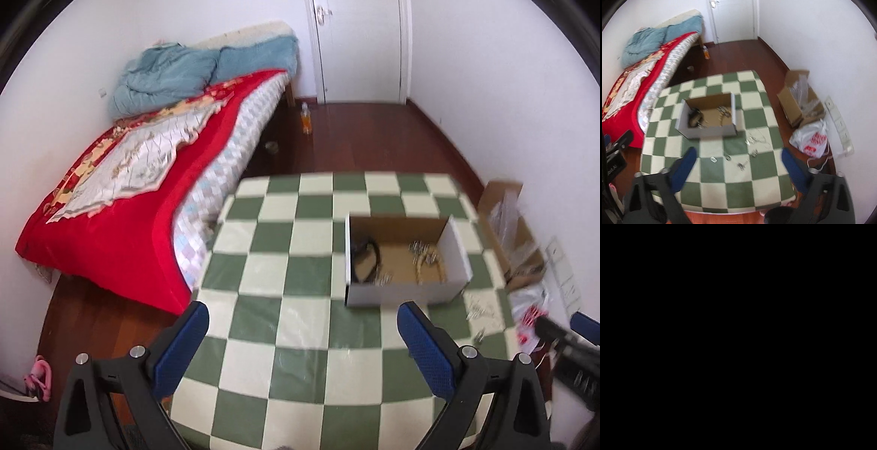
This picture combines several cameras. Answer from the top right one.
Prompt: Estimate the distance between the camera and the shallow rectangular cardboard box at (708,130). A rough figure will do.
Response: About 0.30 metres

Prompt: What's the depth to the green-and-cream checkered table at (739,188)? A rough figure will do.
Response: About 0.25 metres

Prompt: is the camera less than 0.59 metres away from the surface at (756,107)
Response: Yes

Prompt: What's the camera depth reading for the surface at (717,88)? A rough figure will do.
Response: About 0.47 metres

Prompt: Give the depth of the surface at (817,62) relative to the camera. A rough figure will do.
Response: About 0.64 metres

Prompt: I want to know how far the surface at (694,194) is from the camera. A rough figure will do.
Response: About 0.23 metres

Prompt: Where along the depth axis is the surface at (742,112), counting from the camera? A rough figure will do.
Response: About 0.39 metres

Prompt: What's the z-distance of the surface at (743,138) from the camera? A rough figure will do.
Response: About 0.33 metres

